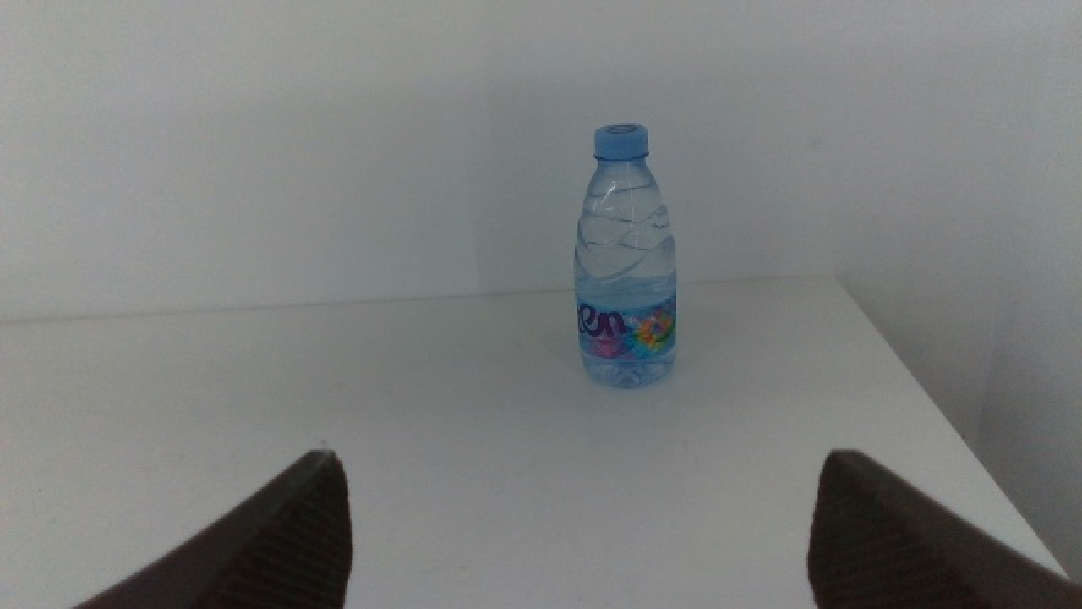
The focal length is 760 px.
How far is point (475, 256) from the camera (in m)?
0.648
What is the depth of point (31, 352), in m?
0.615
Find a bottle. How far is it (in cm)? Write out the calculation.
Location: (626, 247)
Edge pixels: (624, 126), (624, 386)
Size in the image = 386 − 126 = 260 px
Physical size ≈ 16.5 cm
Distance = focal length × physical size ÷ size in the image = 760 × 16.5 ÷ 260 = 48.2 cm
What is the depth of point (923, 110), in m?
0.585
